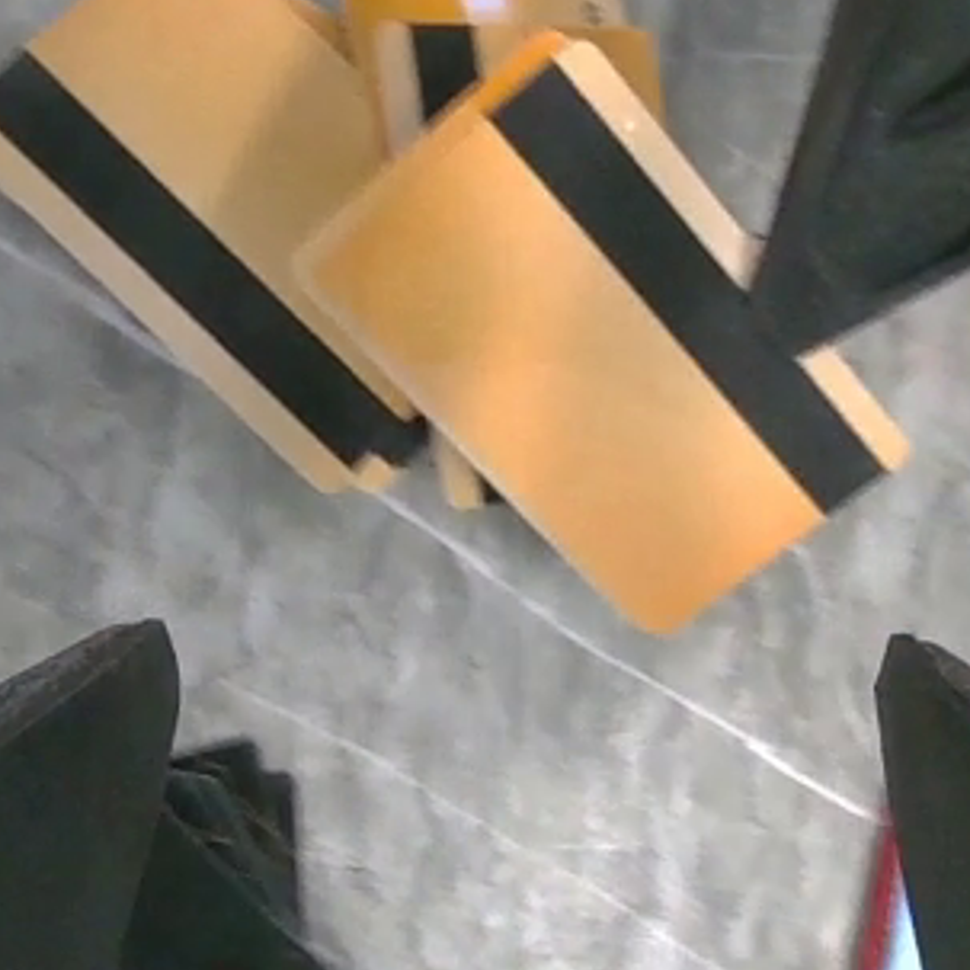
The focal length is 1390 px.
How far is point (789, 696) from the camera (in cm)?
27.9
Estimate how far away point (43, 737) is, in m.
0.114
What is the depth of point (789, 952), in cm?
28.0
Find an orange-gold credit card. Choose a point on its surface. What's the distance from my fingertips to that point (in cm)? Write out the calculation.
Where the fingertips would meet: at (522, 664), depth ≈ 14.9 cm
Orange-gold credit card: at (529, 267), depth ≈ 20.4 cm
Ahead = object depth − fingertip depth = 20.4 − 14.9 = 5.5 cm
Right of the fingertips ≈ -0.1 cm
Down from the fingertips ≈ -5.2 cm
Straight-line distance = √(ahead² + right² + down²) = √(5.5² + (-0.1)² + (-5.2)²) = 7.6 cm
